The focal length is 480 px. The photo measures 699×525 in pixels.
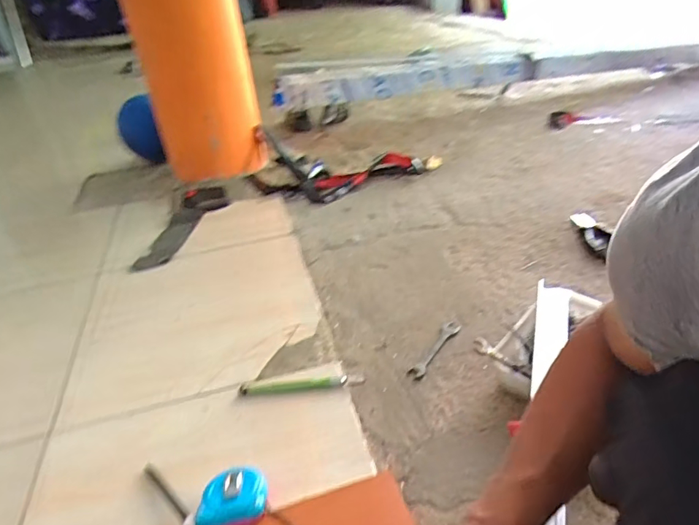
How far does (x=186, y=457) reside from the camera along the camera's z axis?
59.3 cm

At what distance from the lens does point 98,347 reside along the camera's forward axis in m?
0.777

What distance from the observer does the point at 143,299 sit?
0.903m

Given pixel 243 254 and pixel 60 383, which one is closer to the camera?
pixel 60 383

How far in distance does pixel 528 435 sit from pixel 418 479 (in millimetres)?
207

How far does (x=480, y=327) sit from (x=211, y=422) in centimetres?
43.2

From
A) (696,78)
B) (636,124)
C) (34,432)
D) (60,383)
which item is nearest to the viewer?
(34,432)

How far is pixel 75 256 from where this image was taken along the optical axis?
1021 millimetres

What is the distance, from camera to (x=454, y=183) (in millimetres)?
1277

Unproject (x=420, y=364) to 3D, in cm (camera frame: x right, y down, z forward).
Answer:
(10.6, 15.2, 71.6)

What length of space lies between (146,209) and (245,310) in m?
0.551

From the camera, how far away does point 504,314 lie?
0.799 metres

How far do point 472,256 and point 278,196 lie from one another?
1.780 ft

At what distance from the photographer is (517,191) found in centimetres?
119.4

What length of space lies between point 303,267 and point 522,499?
2.119ft

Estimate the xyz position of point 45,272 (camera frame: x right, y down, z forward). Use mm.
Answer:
(-645, 20, 1023)

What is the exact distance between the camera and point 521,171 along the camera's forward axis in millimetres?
1316

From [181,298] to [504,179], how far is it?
0.874 meters

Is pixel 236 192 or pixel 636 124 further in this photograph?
pixel 636 124

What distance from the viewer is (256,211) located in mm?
1148

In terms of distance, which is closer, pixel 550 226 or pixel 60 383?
pixel 60 383

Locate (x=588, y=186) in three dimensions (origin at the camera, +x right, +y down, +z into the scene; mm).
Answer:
(610, -193, 1228)

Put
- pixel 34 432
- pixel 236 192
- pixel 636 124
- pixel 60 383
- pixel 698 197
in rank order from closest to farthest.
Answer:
1. pixel 698 197
2. pixel 34 432
3. pixel 60 383
4. pixel 236 192
5. pixel 636 124
